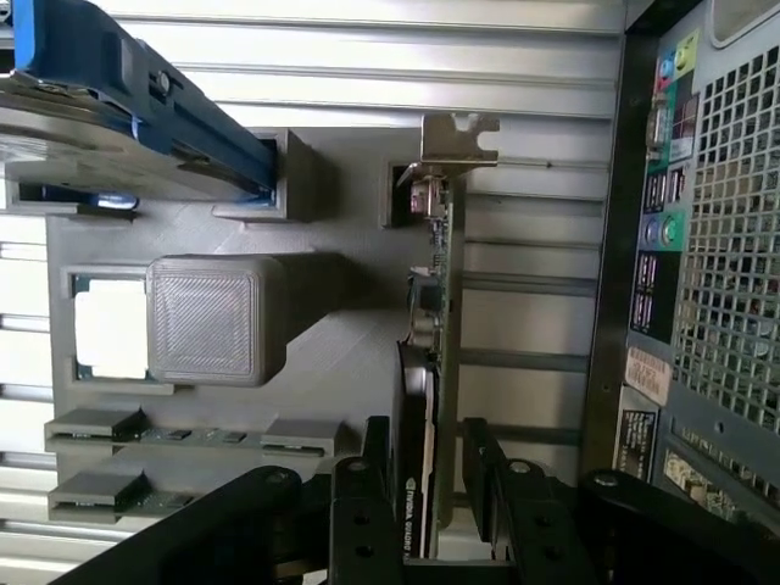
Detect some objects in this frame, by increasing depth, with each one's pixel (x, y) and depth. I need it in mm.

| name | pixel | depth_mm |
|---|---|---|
| gray plastic block | [213, 319] | 103 |
| gray plastic block | [24, 199] | 213 |
| gray plastic block | [299, 173] | 216 |
| gray plastic block | [284, 436] | 231 |
| gray plastic block | [89, 422] | 236 |
| gray plastic block | [85, 496] | 237 |

